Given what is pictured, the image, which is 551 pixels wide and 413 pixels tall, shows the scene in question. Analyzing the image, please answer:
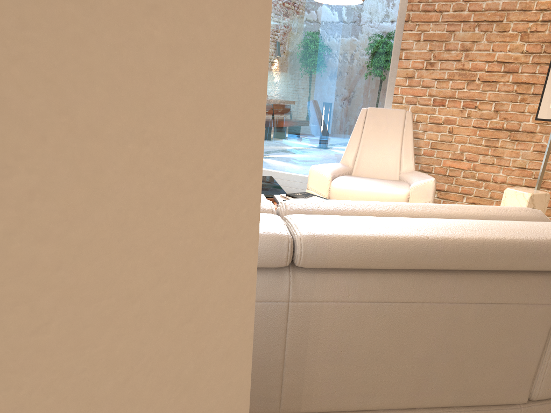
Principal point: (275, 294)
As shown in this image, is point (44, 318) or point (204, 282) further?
point (204, 282)

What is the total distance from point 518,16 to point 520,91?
0.57 metres

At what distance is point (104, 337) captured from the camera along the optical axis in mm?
496

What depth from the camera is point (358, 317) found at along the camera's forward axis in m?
1.24

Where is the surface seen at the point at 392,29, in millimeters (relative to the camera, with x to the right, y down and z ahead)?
(1082, -2449, 4339)

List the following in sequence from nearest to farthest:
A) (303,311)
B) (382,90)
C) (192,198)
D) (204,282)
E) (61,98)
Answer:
(61,98)
(192,198)
(204,282)
(303,311)
(382,90)

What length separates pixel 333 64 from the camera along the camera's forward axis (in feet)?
15.5

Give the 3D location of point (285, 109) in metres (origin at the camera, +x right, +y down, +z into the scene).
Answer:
(0.11, -2.02, 5.13)

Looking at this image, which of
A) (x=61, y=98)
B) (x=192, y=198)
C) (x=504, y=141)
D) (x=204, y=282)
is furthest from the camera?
(x=504, y=141)

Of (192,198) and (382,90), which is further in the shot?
(382,90)

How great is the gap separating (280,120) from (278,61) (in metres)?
0.60

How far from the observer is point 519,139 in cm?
400

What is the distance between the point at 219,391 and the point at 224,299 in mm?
155

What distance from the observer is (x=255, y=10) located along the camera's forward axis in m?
0.57

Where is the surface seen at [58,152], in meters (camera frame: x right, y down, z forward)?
(-0.18, -0.12, 0.40)

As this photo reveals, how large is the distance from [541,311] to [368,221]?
0.56 metres

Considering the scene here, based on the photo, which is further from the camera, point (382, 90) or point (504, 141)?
point (382, 90)

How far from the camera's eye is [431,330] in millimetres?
1294

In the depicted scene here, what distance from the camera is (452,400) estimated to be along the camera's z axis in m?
1.41

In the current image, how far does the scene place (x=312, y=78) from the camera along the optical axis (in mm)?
4869

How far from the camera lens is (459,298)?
127cm

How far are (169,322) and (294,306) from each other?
0.64 meters

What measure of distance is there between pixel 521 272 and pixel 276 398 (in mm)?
762
